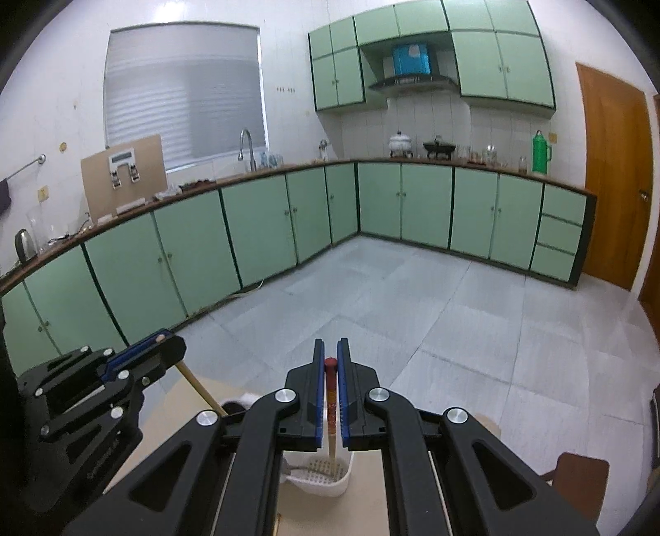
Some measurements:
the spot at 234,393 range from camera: 38 centimetres
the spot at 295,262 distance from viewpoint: 195 centimetres
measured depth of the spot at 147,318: 117 centimetres
